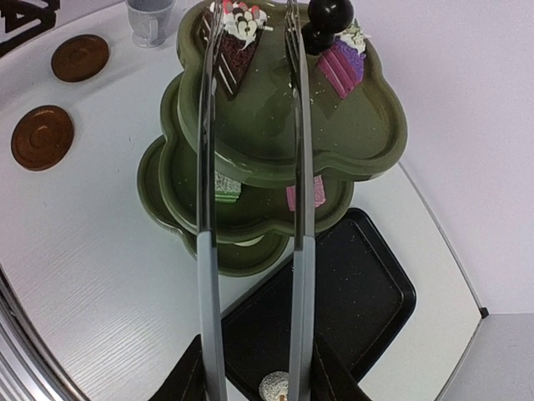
Of the black tray located at (367,292) and the pink slice located at (342,63), which would the gripper's fingertips have to travel farther to reach? -> black tray
To move the chocolate slice located at (234,42) onto the spot where the stand located at (367,134) is, which way and how far in camera left/right, up/down and forward/back? [cm] Use signs: + is right and down and forward. -> (+10.1, +5.5, +3.7)
